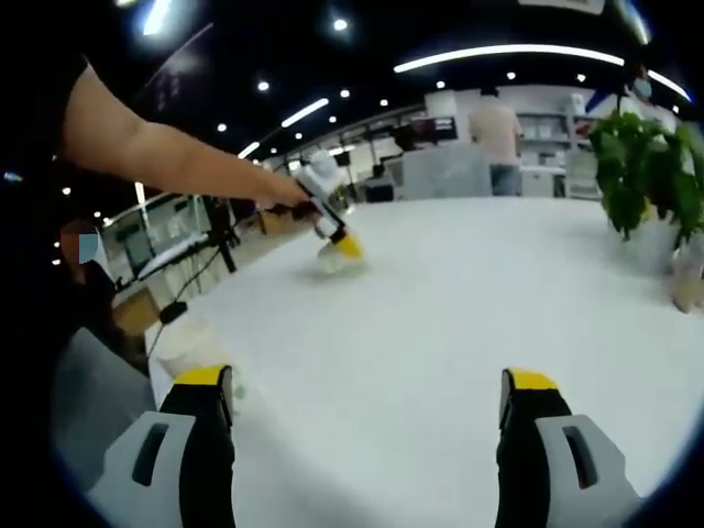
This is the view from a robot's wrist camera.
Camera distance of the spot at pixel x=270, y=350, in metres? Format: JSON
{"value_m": 0.292}
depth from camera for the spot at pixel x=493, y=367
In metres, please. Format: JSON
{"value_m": 0.187}
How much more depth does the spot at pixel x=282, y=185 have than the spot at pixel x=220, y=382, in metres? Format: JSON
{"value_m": 0.261}
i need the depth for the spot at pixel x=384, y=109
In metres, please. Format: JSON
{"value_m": 4.823}
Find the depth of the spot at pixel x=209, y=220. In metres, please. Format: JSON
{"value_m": 0.717}
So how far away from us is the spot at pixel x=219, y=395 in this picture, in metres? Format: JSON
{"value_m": 0.068}
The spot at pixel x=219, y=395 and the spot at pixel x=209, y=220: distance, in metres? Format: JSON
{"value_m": 0.860}
